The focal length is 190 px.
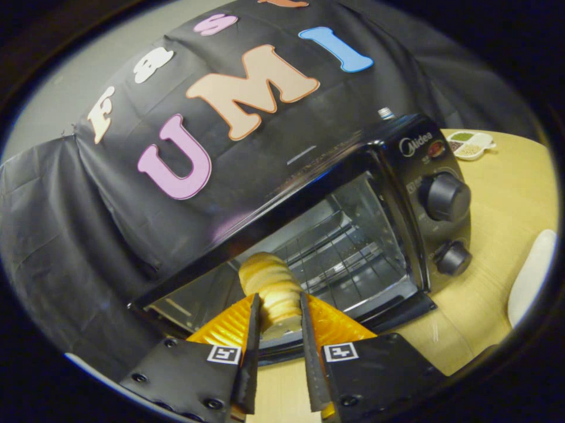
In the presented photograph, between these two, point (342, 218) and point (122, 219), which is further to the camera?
point (122, 219)

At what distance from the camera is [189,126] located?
0.545 metres

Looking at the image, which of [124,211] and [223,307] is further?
[124,211]

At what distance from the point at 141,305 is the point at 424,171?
0.942ft

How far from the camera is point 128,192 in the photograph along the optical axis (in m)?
0.652

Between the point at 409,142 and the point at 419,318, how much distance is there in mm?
215

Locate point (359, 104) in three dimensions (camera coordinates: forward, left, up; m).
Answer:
(0.499, -0.249, 0.403)

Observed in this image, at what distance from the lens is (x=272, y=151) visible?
1.914ft

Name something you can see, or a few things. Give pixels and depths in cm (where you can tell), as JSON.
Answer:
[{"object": "light wooden table", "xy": [500, 235]}, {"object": "lowered door", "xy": [276, 349], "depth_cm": 18.1}, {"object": "wire rack", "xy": [341, 246]}, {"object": "small white dish", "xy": [468, 144]}, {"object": "black toaster oven", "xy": [323, 175], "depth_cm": 10.4}]

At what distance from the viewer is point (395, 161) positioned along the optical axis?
0.096 metres

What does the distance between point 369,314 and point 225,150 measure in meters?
0.618

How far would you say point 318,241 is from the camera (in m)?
0.340

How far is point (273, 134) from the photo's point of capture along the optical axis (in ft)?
1.831

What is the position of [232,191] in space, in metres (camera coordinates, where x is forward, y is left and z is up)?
(0.644, 0.173, 0.081)

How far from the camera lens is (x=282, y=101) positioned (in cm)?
50.7

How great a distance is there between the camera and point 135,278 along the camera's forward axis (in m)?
0.617

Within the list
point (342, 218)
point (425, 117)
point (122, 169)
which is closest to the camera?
point (425, 117)

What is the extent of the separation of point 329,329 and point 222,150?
62.7cm
